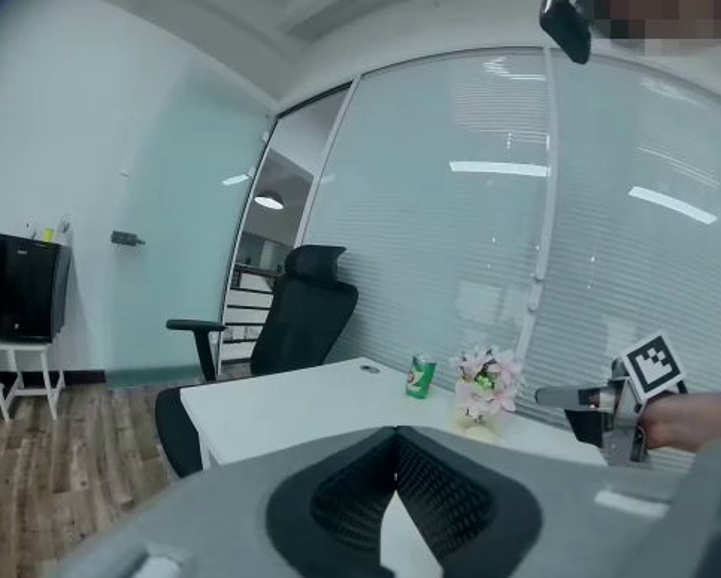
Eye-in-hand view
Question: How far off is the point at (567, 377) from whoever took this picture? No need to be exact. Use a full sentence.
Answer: The distance from the camera to the point at (567, 377) is 47 centimetres.

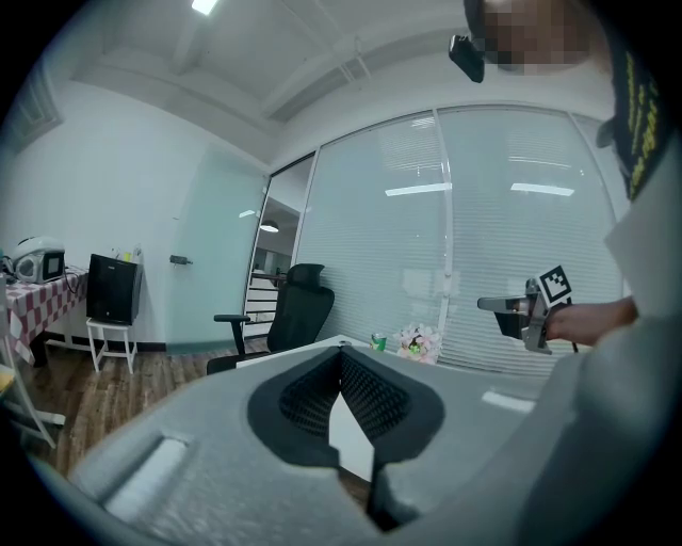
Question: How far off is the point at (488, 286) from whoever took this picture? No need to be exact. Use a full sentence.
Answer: The distance from the camera to the point at (488, 286) is 59 centimetres.

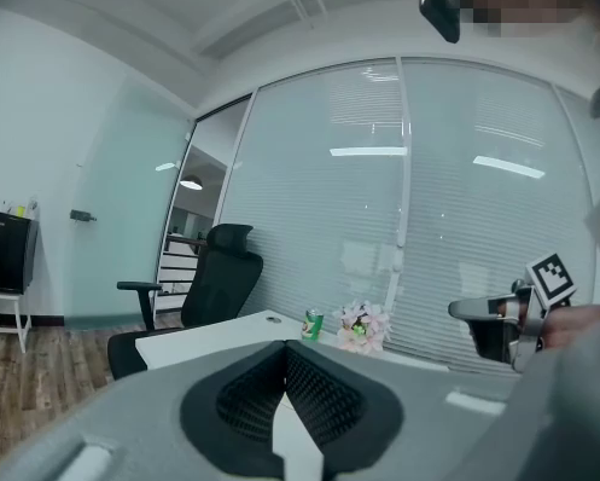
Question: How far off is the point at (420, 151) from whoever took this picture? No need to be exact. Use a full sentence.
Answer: The distance from the camera to the point at (420, 151) is 74 centimetres.

